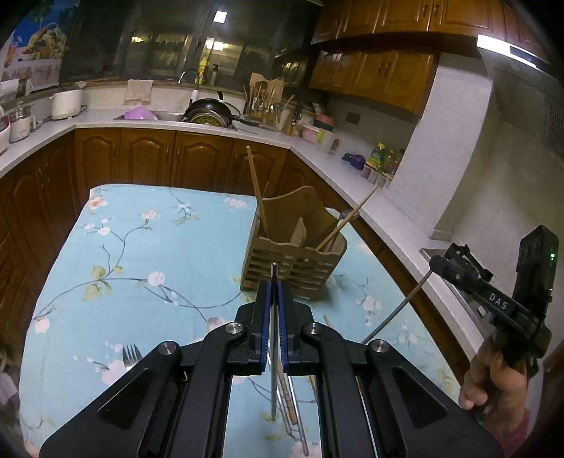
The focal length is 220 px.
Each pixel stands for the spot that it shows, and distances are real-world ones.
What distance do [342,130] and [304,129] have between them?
326 millimetres

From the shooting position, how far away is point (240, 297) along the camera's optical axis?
351 millimetres

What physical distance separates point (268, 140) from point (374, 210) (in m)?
0.804

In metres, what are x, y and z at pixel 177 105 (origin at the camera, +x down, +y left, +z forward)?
(-0.981, 0.728, 1.377)

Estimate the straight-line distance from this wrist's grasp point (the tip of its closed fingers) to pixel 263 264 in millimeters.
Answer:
203

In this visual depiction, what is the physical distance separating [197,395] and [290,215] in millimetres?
325

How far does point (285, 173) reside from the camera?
4.466 ft

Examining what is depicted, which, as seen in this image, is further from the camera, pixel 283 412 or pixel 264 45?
pixel 264 45

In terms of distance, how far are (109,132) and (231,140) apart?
75.9cm

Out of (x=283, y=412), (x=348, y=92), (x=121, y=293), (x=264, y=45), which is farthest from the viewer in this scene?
(x=264, y=45)

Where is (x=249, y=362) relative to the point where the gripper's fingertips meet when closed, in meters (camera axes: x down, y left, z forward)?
(0.008, 0.007, -0.069)

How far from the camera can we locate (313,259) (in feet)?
1.084

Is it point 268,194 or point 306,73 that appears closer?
point 268,194

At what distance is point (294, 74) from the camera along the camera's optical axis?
1.595 m

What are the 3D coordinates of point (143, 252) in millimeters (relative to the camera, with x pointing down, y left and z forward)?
(40, 237, 356)

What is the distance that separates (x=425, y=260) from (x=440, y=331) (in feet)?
0.774

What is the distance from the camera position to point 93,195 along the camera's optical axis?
435 mm

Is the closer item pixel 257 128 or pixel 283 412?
pixel 283 412

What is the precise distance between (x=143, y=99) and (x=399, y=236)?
1855 mm

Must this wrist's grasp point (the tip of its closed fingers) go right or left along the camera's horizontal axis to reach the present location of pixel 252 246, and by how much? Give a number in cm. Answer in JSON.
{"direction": "left", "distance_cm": 2.7}

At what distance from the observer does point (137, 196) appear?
0.487 metres

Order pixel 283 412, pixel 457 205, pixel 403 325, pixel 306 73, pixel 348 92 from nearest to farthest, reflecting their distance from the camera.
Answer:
1. pixel 283 412
2. pixel 403 325
3. pixel 457 205
4. pixel 348 92
5. pixel 306 73

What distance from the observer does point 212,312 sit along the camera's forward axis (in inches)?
12.21

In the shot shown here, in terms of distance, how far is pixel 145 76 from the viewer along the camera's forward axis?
122.9cm

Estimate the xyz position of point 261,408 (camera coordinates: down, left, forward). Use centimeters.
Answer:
(22.4, 1.2, 20.8)

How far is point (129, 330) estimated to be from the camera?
23.4cm

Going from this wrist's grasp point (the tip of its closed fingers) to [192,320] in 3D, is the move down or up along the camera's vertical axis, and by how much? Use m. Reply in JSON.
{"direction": "down", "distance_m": 0.096}
